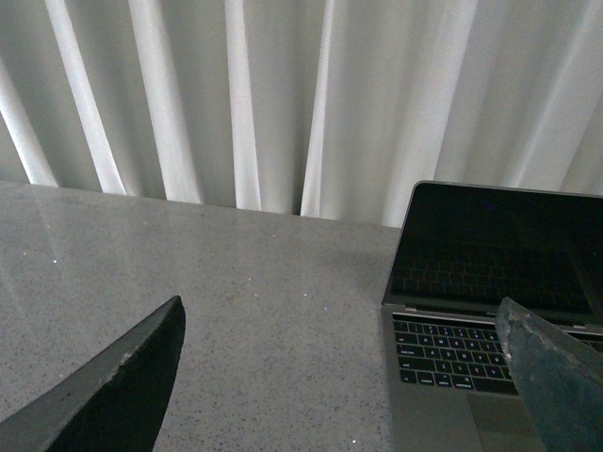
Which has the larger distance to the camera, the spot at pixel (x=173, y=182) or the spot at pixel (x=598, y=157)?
the spot at pixel (x=173, y=182)
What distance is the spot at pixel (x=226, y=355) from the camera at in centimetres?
43.6 cm
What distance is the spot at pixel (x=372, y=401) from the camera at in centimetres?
39.0 cm
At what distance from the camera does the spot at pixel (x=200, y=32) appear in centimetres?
59.5 cm
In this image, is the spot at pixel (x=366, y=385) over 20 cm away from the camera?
yes
